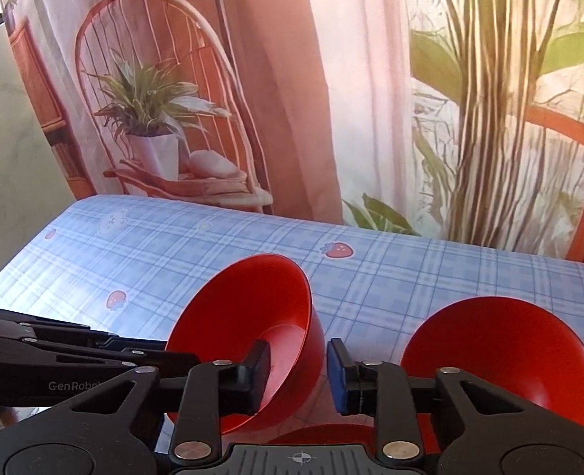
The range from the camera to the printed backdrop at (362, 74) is 12.9in.
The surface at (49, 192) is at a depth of 37.5in.
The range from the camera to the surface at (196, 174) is 21.5in.
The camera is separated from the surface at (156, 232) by 16.0in.
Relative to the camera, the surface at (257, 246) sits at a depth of 13.8in.
